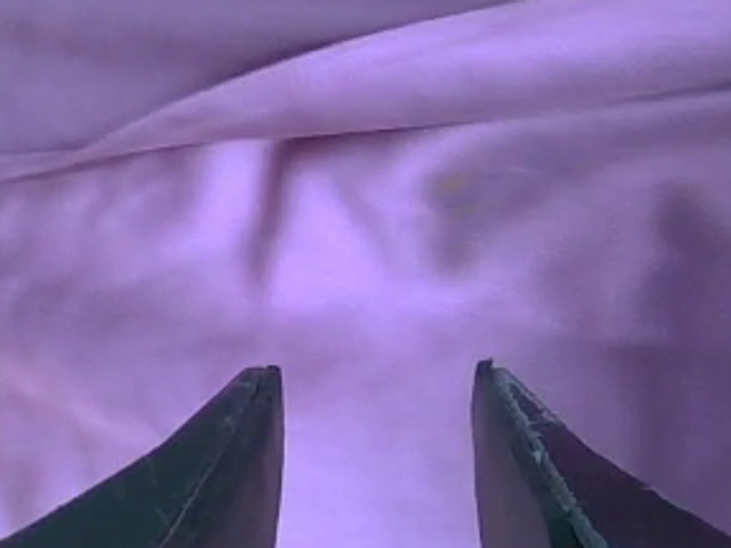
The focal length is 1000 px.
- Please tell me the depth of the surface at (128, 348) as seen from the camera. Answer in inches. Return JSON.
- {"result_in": 9.0}
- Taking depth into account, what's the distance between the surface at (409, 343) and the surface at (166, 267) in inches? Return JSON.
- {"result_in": 2.4}
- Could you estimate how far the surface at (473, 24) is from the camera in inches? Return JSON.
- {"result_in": 6.6}
